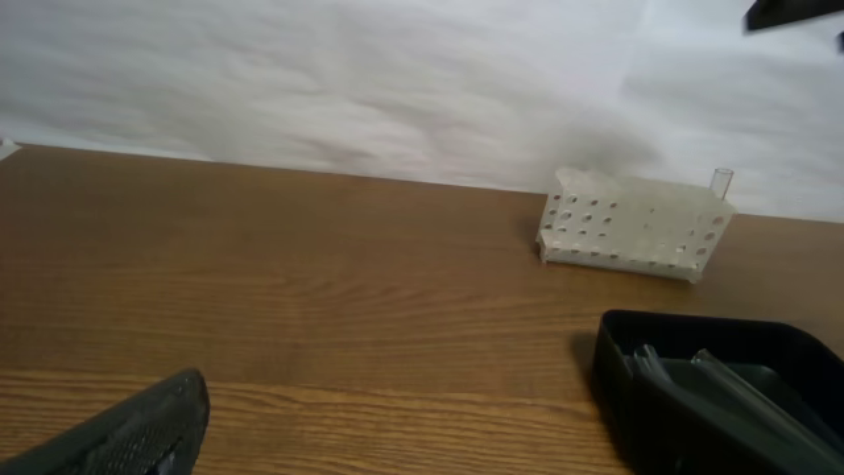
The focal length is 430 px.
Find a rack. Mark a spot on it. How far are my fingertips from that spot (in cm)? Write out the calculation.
Where the fingertips would meet: pixel (414, 396), depth ≈ 9.7 cm
Rack: pixel (631, 227), depth ≈ 46.8 cm
Ahead = object depth − fingertip depth = 46.8 − 9.7 = 37.1 cm
Right of the fingertips ≈ 23.9 cm
Down from the fingertips ≈ -4.8 cm
Straight-line distance = √(ahead² + right² + down²) = √(37.1² + 23.9² + (-4.8)²) = 44.4 cm
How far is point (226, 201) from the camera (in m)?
0.523
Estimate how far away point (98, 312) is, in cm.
34.5
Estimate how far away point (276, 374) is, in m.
0.312
